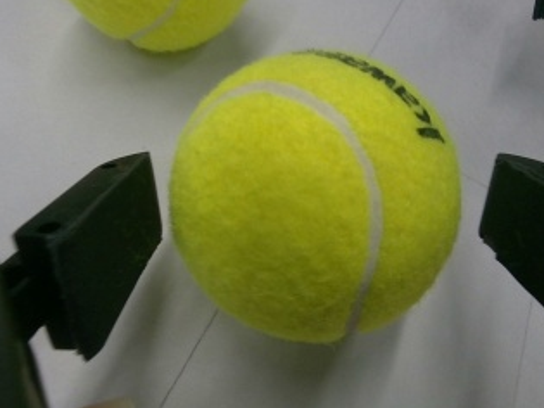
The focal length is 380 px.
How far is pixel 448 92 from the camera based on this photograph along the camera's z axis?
0.525 feet

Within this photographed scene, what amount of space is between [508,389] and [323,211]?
9.9 cm

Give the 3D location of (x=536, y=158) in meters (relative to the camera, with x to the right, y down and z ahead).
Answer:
(0.113, -0.020, 0.152)

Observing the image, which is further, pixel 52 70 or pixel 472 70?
pixel 472 70

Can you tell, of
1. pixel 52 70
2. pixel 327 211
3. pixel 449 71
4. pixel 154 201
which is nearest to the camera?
pixel 327 211

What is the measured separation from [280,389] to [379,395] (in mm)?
29

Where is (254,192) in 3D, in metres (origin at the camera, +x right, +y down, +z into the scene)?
(-0.003, -0.002, 0.061)

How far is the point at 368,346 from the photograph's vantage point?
0.110 meters

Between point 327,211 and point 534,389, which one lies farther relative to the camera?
point 534,389

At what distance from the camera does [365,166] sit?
0.060m

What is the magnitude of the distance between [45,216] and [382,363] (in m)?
0.094

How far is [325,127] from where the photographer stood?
60 millimetres

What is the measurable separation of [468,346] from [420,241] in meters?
0.073

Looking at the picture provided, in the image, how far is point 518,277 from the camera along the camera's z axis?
0.260 feet

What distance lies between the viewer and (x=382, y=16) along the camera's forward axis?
175mm

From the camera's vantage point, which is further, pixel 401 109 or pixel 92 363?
pixel 92 363

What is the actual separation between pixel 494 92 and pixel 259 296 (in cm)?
15.8

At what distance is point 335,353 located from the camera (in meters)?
0.108

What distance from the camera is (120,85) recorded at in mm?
136

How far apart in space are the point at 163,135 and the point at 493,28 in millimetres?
174

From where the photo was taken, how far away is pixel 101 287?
0.072 m

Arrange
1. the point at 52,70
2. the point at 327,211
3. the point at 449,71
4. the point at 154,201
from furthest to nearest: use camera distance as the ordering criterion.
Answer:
the point at 449,71 > the point at 52,70 > the point at 154,201 > the point at 327,211

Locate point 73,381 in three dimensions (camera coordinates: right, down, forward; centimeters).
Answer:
(-5.0, 4.5, 9.7)
